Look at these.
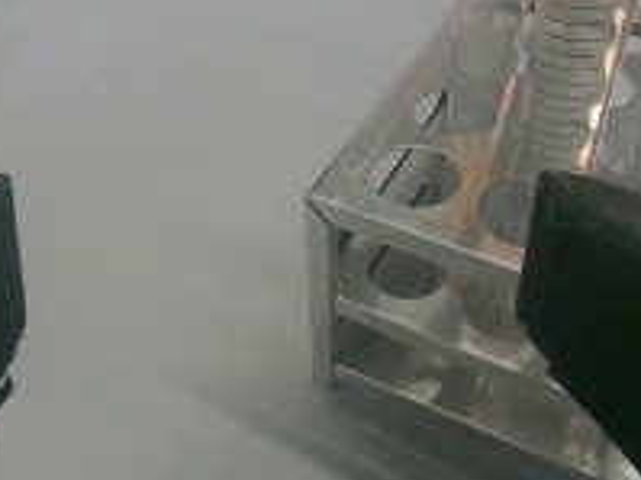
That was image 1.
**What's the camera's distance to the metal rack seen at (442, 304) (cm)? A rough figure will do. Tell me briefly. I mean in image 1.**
Estimated at 17 cm.

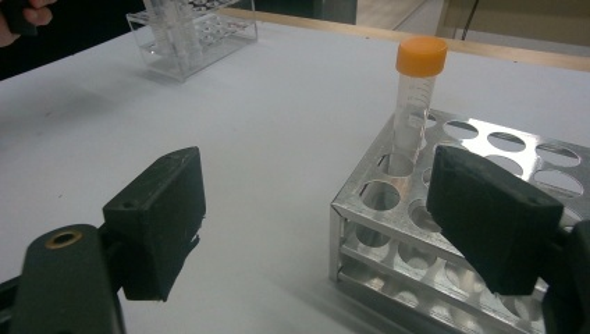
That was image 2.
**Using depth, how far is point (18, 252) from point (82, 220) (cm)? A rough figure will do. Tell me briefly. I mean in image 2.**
My estimate is 4 cm.

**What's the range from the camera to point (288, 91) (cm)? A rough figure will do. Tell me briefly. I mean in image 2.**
I'd say 36 cm.

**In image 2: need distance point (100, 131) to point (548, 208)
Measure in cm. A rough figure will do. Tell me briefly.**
Somewhere around 37 cm.

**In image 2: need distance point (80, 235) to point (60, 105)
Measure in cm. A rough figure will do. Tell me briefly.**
~40 cm

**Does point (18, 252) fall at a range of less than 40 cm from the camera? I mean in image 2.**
Yep.

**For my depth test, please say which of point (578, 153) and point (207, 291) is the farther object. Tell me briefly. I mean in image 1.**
The more distant is point (207, 291).

